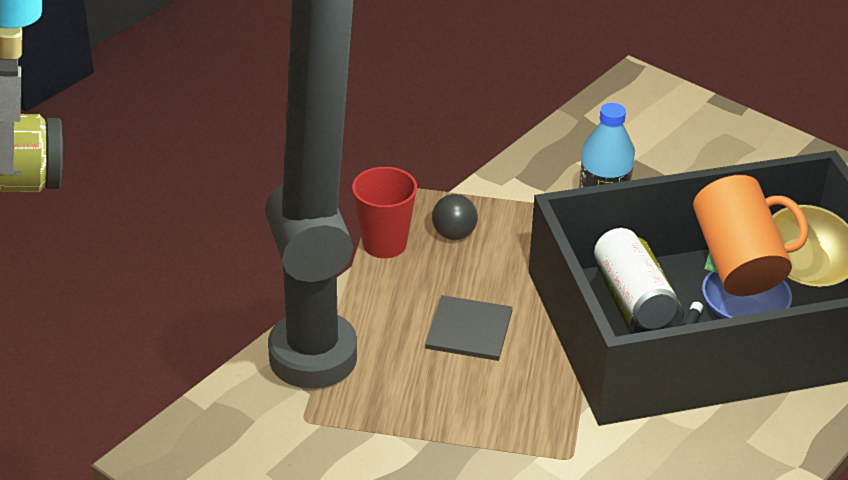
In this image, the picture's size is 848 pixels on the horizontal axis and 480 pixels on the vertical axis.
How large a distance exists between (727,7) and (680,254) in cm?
173.2

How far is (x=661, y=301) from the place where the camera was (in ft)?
5.796

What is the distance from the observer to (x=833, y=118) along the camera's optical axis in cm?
330.2

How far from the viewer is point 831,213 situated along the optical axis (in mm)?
1898

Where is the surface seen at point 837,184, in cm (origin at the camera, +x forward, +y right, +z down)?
(195.7, 49.3, -6.6)

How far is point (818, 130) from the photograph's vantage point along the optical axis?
10.728ft

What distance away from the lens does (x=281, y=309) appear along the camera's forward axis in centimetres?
284.4

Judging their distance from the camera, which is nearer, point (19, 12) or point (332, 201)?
point (19, 12)

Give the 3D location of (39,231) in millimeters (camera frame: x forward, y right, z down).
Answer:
(2993, -701, -16)

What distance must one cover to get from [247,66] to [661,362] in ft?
6.041

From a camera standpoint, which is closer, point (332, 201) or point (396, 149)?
point (332, 201)

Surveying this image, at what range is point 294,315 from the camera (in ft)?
5.847

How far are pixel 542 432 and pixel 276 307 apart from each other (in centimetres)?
114.0

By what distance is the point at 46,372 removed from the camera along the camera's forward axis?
8.916ft

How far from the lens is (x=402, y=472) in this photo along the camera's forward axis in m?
1.732

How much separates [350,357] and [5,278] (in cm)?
125.9
